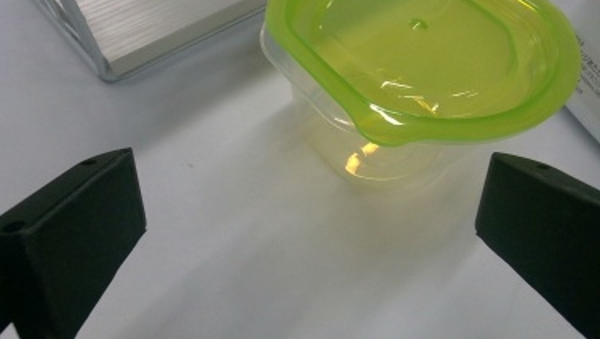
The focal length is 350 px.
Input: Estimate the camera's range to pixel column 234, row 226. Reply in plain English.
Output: About 142 millimetres from the camera.
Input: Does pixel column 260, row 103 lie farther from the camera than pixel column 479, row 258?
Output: Yes
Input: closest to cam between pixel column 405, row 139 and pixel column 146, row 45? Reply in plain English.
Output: Pixel column 405, row 139, by the look of it.
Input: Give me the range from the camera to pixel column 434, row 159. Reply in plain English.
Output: I'd estimate 170 millimetres.
